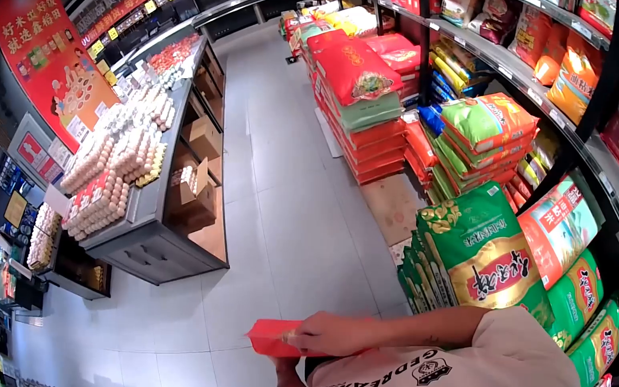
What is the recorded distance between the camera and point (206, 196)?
1755mm

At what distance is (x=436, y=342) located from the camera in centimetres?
29.6

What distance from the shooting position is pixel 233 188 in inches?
80.26

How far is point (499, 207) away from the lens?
692 millimetres

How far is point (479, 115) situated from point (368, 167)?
0.88m

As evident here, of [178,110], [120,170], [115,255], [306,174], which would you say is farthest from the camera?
[306,174]

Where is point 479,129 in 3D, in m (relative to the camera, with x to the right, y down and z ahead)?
(0.699, -0.261, 0.805)

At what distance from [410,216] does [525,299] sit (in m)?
1.06

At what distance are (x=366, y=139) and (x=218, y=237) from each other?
4.141 ft

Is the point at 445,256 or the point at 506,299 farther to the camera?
the point at 445,256

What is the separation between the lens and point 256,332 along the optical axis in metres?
0.40

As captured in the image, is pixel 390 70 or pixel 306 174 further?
pixel 306 174

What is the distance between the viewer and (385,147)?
1.56 metres

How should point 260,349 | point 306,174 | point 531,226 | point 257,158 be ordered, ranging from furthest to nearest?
point 257,158
point 306,174
point 531,226
point 260,349

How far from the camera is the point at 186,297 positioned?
5.265 ft

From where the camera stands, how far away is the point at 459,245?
2.278ft

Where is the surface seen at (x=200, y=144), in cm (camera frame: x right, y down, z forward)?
(-100.3, -44.5, 205.6)

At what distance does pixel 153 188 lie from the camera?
1.13 metres

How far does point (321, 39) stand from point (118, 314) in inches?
114.60

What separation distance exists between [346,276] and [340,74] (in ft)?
3.86

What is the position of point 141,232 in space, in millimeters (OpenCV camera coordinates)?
(-919, 215, 1101)

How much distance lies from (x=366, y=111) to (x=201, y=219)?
1364 millimetres

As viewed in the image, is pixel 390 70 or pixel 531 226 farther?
pixel 390 70
